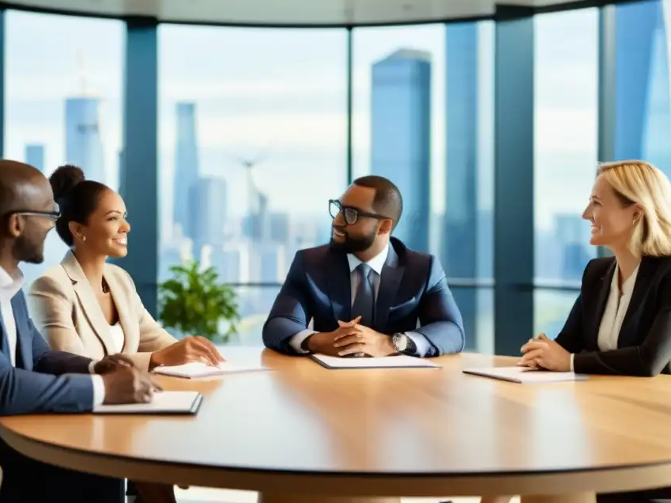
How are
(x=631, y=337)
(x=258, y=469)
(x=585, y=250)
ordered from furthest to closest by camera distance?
1. (x=585, y=250)
2. (x=631, y=337)
3. (x=258, y=469)

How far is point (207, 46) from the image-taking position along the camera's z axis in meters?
8.51

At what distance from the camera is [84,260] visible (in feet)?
10.8

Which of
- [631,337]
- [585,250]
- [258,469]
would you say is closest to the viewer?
[258,469]

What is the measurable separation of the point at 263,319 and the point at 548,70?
339cm

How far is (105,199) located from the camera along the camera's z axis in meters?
3.30

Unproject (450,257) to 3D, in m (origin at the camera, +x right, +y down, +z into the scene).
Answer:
(1.06, 0.05, 8.34)

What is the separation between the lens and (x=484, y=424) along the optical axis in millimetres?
2053

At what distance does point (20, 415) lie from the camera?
6.94 feet

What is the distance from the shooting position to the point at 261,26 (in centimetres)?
851

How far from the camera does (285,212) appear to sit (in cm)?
844

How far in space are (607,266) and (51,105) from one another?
6075 mm

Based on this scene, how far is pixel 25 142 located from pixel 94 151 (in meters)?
0.59

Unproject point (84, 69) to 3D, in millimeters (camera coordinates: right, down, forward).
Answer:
(-2262, -1640, 8180)

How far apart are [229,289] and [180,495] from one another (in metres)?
3.72

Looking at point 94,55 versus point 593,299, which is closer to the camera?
point 593,299

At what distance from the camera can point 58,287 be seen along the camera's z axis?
305cm

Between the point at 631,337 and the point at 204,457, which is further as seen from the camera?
the point at 631,337

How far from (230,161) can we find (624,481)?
7.06m

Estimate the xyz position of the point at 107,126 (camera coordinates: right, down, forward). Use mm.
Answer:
(-2072, -1140, 8276)

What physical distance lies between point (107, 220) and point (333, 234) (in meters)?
0.91

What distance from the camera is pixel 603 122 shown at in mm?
7474

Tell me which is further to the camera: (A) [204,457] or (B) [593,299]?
(B) [593,299]
